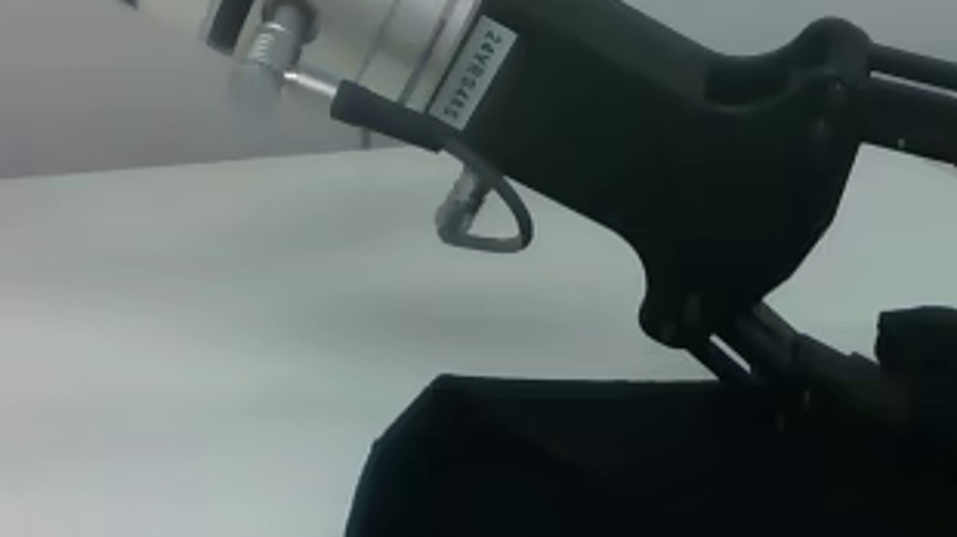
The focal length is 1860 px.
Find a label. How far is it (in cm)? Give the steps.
Position in the image: (473, 75)
Edges: (443, 123), (502, 25)
Size in the image = √((502 - 443)² + (123 - 25)²) = 114 px
Real size ≈ 2.7 cm
Depth = focal length × real size / size in the image = 1860 × 2.7 / 114 = 44.1 cm
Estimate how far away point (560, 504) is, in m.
0.457
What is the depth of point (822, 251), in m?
0.648
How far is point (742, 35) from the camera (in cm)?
83.2
